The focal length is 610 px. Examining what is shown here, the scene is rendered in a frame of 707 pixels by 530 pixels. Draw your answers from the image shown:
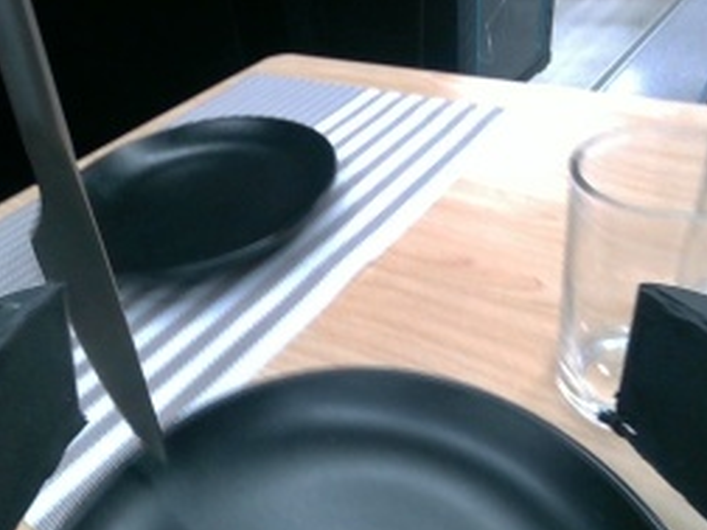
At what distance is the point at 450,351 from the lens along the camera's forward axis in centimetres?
30.7

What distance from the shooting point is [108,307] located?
6.80 inches

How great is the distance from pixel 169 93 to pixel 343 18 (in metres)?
0.479

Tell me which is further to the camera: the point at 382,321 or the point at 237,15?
the point at 237,15

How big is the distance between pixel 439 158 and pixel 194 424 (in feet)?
0.956

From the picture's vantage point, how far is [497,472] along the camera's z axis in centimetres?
22.6

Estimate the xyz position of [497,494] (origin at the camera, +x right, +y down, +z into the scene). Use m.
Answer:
(0.051, 0.083, 0.223)

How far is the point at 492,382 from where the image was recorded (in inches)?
11.37

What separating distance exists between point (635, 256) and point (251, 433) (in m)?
0.154

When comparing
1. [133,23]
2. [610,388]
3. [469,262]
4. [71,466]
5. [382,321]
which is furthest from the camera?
[133,23]

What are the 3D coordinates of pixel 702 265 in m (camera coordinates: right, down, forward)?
(0.108, 0.000, 0.201)

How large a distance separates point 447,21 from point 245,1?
1.621 feet

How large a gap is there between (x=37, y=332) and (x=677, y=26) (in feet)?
8.878

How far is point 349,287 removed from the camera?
0.354 metres

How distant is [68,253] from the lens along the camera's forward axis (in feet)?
0.555

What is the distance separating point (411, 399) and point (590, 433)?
0.261 feet

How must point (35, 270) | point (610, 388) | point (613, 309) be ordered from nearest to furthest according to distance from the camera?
point (613, 309) < point (610, 388) < point (35, 270)

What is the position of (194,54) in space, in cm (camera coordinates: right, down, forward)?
(-37.4, -49.4, 140.4)

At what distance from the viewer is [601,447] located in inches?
10.09

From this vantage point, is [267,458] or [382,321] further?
[382,321]

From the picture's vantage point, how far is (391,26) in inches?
57.51

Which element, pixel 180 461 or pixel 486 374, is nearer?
pixel 180 461

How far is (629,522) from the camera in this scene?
0.195 meters
